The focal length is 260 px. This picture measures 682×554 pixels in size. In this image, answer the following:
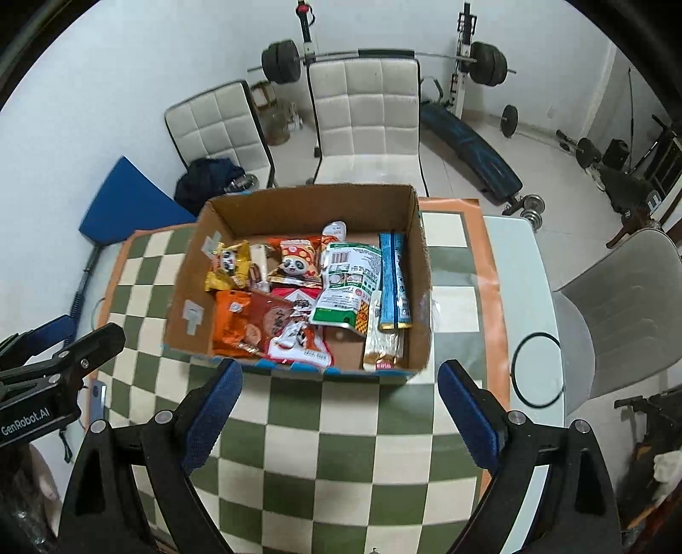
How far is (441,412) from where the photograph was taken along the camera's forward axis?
313 mm

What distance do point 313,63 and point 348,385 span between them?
943 mm

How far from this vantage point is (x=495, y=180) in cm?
122.2

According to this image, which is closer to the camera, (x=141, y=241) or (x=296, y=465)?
(x=296, y=465)

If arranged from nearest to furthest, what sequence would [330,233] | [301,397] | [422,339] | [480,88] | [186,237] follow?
1. [422,339]
2. [301,397]
3. [330,233]
4. [186,237]
5. [480,88]

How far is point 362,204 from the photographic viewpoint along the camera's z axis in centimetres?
37.6

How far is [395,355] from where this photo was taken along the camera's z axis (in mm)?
340

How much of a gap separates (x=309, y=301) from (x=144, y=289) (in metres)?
0.39

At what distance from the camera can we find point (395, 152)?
0.92m

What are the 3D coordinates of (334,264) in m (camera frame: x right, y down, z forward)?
(-0.006, -0.036, 0.383)

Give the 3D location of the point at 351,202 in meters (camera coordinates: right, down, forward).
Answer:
(0.019, -0.129, 0.373)

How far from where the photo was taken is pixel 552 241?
1.14m

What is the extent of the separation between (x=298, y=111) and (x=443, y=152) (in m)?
1.19

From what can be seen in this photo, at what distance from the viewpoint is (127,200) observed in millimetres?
614

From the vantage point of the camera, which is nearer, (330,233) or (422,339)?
(422,339)

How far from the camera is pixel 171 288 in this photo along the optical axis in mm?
451

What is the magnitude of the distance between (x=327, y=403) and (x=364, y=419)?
0.181 ft
